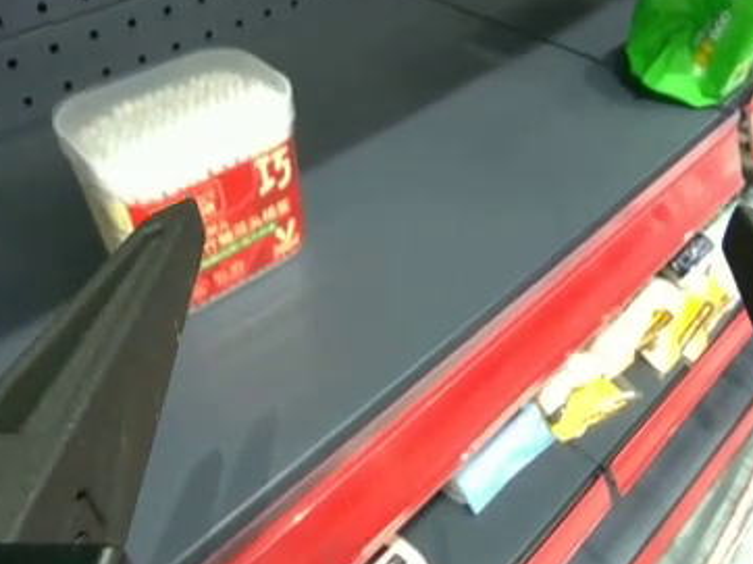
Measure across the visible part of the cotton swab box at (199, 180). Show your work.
Real size ≈ 10.1 cm
Edge pixels: (157, 68), (238, 284)
Apparent size = √((238 − 157)² + (284 − 68)²) = 231 px
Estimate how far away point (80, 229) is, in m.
0.35
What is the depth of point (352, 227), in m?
0.35
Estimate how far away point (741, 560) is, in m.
1.13
